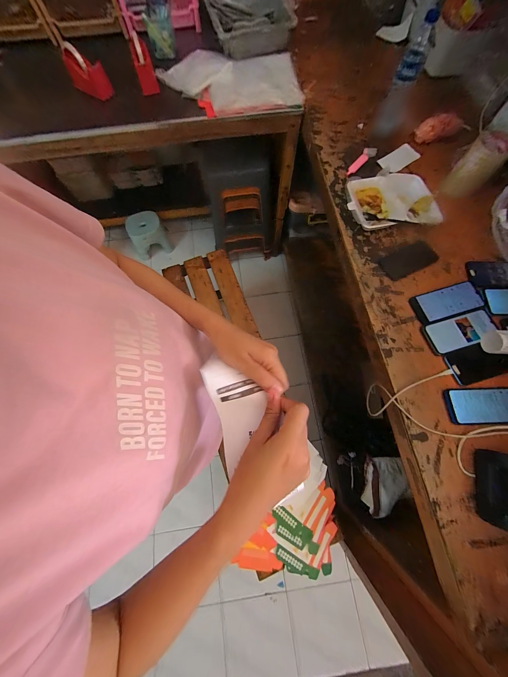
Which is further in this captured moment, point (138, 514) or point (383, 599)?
point (383, 599)

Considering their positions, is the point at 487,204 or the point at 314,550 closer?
the point at 487,204

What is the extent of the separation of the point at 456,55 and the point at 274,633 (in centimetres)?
228.6

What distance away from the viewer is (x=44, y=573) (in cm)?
13.7

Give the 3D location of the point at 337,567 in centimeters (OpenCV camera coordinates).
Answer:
(40.4, 110.0, 108.6)

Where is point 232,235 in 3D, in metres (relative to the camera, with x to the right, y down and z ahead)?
(-0.136, -0.639, 1.393)

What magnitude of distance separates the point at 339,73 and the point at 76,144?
1071 mm

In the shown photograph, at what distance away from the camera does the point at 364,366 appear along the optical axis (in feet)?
3.768

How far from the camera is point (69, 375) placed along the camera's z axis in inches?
6.50

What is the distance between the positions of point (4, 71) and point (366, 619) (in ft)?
9.958

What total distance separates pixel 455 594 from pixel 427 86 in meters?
1.471

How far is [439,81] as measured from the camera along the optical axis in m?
0.804

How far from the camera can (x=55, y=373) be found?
0.518 feet

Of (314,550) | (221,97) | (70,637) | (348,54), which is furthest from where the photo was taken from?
(348,54)

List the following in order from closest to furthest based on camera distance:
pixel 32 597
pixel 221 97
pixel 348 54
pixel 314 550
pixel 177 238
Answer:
pixel 32 597, pixel 314 550, pixel 221 97, pixel 348 54, pixel 177 238

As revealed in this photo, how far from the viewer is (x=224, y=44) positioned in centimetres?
90.2

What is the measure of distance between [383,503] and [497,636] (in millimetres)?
409

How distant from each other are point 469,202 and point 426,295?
323 mm

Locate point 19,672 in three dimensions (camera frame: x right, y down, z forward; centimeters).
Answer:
(-13.5, 19.2, 12.9)

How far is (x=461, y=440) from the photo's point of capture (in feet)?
1.559

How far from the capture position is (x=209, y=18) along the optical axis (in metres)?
0.895

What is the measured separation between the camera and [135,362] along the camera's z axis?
0.203 metres

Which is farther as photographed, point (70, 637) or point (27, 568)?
point (70, 637)
